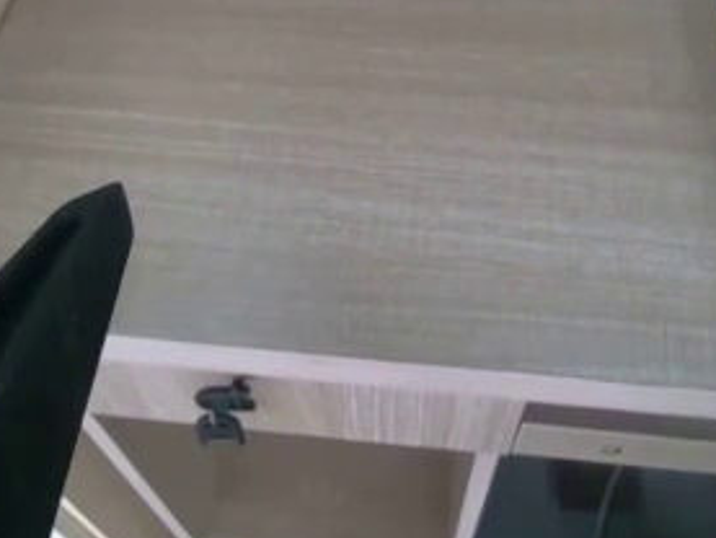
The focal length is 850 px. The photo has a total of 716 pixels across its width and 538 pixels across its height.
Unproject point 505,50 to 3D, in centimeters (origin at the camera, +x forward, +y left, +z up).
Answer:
(48.0, -8.2, 12.2)

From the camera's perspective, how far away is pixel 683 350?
1.248 ft

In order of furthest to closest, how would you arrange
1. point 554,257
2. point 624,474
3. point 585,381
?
point 624,474 → point 554,257 → point 585,381

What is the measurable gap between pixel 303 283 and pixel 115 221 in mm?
276

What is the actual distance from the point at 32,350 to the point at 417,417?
385 millimetres

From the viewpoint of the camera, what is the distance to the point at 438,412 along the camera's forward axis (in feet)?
1.501

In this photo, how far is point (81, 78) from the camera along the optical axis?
468 mm

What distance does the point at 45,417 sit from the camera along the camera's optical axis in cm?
10.0

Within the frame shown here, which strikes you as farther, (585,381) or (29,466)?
(585,381)

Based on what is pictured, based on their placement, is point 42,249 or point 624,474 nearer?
point 42,249

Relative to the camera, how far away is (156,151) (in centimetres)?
44.1

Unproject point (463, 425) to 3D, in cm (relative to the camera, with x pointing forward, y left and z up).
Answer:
(47.3, -5.7, -8.6)

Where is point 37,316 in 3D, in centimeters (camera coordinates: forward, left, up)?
(9.9, 3.7, -0.6)

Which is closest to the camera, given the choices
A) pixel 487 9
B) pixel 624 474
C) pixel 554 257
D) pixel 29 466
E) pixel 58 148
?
pixel 29 466

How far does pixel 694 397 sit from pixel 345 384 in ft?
0.527

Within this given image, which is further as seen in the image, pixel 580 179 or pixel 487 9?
pixel 487 9

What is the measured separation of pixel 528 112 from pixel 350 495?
0.591 m

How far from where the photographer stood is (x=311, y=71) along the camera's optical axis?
47.1cm

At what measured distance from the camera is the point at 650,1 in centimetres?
50.2

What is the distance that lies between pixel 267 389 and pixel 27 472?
333mm

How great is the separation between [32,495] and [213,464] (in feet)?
2.839

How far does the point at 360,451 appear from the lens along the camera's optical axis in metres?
0.956

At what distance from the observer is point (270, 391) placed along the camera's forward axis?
0.430 meters
